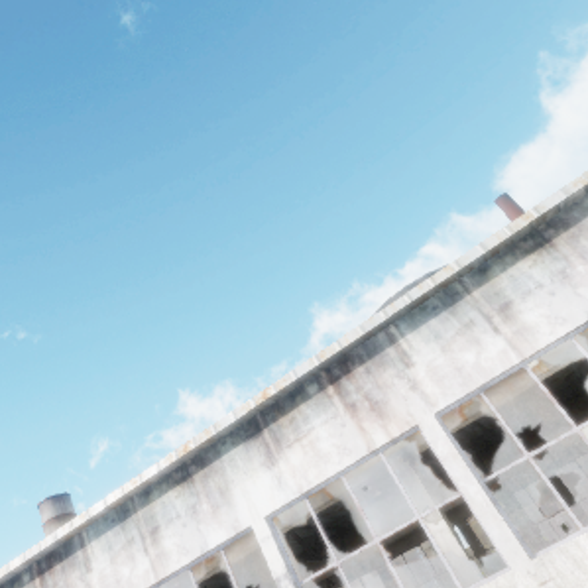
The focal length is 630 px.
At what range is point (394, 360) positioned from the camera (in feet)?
45.0

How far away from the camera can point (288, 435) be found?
14.2 metres

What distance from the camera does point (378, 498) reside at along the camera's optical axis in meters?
29.8

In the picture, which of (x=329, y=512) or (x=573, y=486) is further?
(x=573, y=486)

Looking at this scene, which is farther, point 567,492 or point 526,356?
point 567,492

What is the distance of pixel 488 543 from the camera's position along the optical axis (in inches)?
1466

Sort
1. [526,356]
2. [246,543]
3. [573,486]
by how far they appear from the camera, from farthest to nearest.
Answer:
[573,486] → [246,543] → [526,356]

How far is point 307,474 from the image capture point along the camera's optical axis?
13.9 meters

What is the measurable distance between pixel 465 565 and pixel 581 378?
47.9ft

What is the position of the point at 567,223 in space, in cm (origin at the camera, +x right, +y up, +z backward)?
(496, 145, -1307)

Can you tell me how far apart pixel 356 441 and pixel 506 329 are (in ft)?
11.8

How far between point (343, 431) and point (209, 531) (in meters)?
3.74

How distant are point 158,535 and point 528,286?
31.3 feet

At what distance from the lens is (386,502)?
102 feet

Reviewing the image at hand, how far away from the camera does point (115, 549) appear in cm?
1524

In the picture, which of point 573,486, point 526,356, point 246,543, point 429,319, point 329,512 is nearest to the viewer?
point 526,356

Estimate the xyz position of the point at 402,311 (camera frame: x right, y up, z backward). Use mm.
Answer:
(2034, -261, -13623)

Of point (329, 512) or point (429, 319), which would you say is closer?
point (429, 319)

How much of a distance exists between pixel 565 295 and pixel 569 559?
4.33 metres

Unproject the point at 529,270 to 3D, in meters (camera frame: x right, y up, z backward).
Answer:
(4.29, 0.57, -13.13)

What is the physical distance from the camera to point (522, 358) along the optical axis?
505 inches

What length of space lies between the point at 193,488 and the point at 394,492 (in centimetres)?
1708

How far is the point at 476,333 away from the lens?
13238mm
